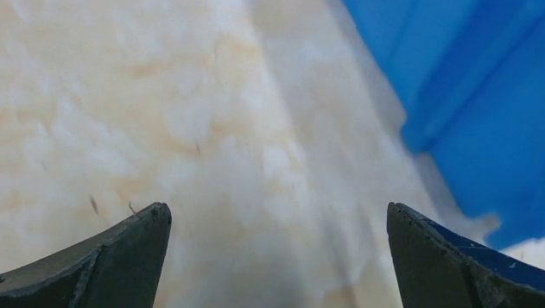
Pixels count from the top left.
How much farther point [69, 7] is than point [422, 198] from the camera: 5.0 cm.
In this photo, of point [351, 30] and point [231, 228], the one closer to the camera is point [231, 228].
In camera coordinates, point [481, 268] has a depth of 8.1 cm.
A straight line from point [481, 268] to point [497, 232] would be 8.1 cm long.
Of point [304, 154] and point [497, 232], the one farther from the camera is point [304, 154].
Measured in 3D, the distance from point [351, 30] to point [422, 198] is 11.5 cm.
